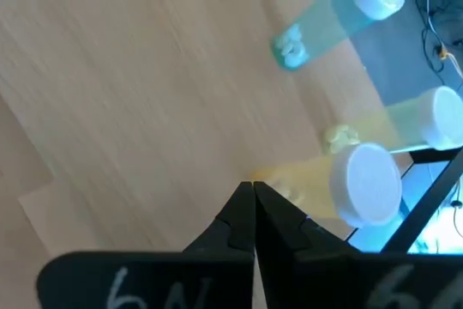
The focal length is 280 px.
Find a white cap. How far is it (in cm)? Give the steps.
Pixel: (444, 125)
Endpoints: (438, 87), (448, 148)
Apparent size = sqrt((448 - 438)^2 + (148 - 87)^2) = 62 px
Physical size ≈ 2.5 cm
Distance from the camera = focal length * physical size / apparent size = 280 * 2.5 / 62 = 11.3 cm
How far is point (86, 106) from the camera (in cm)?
10.7
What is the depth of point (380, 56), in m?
1.72
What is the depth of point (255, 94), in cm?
14.2
